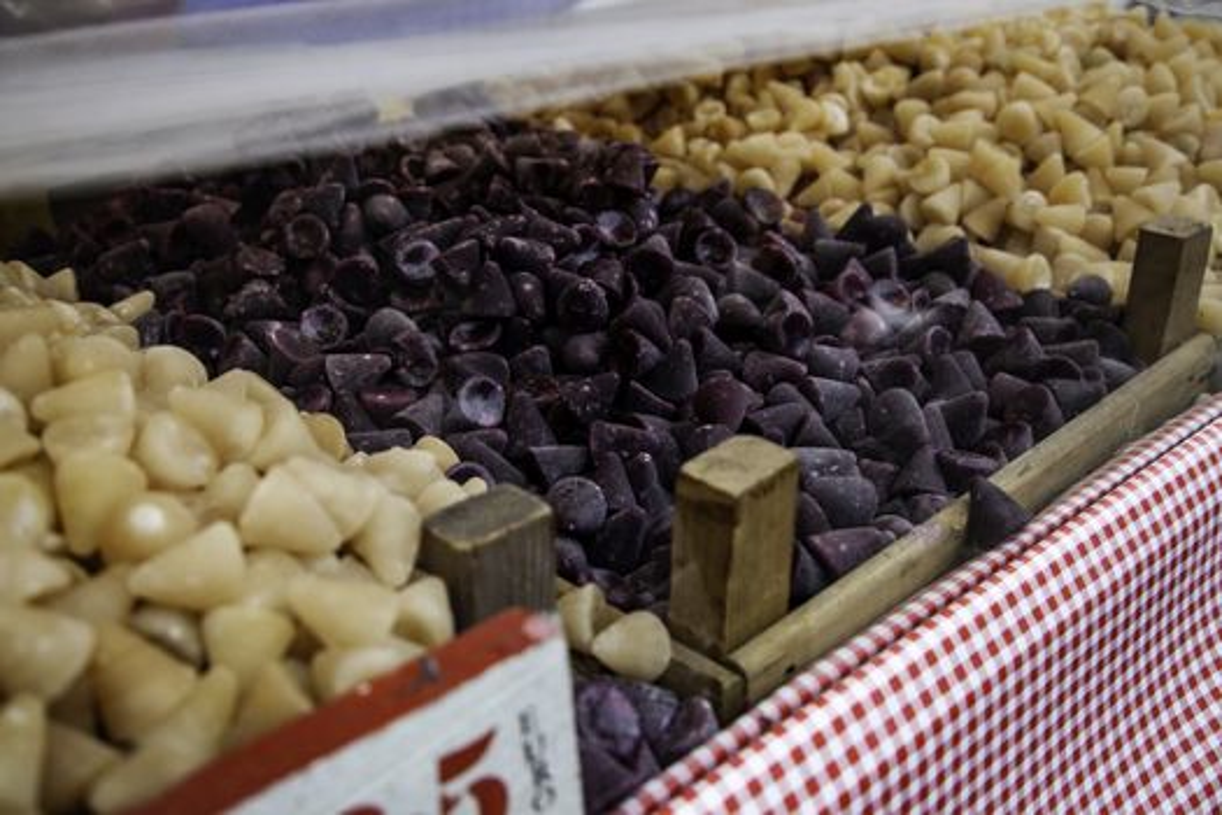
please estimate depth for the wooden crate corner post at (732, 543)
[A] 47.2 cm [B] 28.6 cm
[A]
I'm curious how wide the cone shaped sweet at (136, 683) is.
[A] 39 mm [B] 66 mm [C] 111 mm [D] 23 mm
[D]
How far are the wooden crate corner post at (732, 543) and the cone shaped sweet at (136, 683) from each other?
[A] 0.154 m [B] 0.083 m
[A]
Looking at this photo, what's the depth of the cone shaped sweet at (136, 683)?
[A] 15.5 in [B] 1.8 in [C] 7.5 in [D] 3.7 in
[A]
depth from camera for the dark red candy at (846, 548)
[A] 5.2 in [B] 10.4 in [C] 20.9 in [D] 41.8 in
[C]
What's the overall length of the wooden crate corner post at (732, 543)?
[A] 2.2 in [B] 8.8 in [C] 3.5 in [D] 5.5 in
[A]
